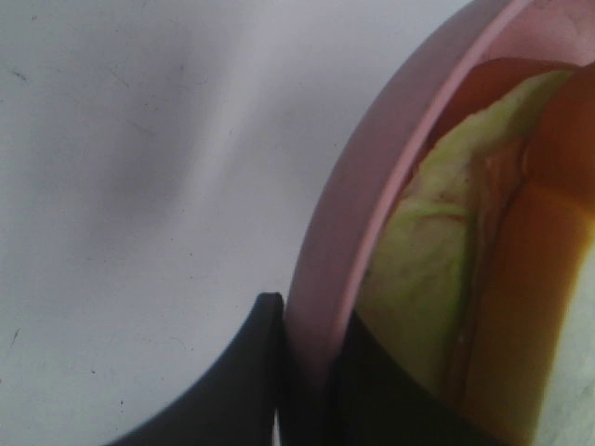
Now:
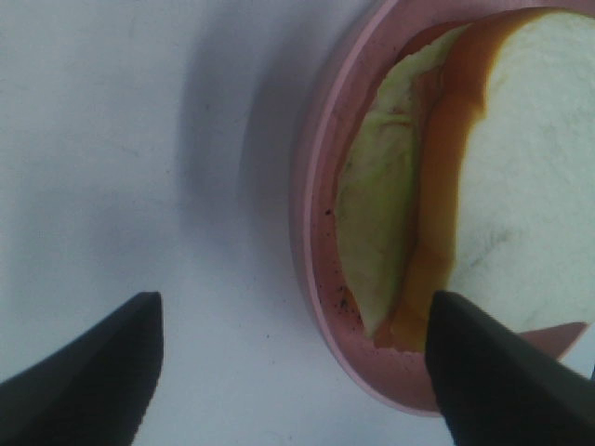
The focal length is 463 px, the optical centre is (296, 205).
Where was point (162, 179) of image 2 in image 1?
[144, 110]
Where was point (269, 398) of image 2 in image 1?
[187, 303]
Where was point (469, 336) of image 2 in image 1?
on the gripper
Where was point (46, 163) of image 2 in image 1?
[71, 75]
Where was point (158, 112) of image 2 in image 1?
[152, 65]
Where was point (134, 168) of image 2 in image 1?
[128, 97]
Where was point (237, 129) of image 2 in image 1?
[201, 92]
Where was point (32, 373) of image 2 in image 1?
on the gripper
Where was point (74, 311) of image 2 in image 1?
[62, 187]
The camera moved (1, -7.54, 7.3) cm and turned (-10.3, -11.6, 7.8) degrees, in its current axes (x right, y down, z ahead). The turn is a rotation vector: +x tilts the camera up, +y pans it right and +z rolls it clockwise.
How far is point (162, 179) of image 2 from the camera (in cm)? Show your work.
In image 1: (144, 110)
Lens distortion: small
Without the rotation = (144, 110) rotated by (10.3, 11.6, -7.8) degrees = (221, 42)
Shift in y = 42 - 179 = -137 px
Pixels from centre = 42 - 205 = -163 px
Depth = (focal length * move down - pixels from centre * move ahead) / shift = (463 * (-7.54) - (-163) * 7.3) / (-137) = (-3491.02 - (-1189.9)) / (-137) = -2301.12 / (-137) = 16.8 cm
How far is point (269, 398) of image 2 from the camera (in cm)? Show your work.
In image 1: (187, 303)
Lens distortion: small
Without the rotation = (187, 303) rotated by (10.3, 11.6, -7.8) degrees = (292, 224)
Shift in y = 224 - 398 = -174 px
Pixels from centre = 224 - 205 = 19 px
Depth = (focal length * move down - pixels from centre * move ahead) / shift = (463 * (-7.54) - 19 * 7.3) / (-174) = (-3491.02 - 138.7) / (-174) = -3629.72 / (-174) = 20.9 cm
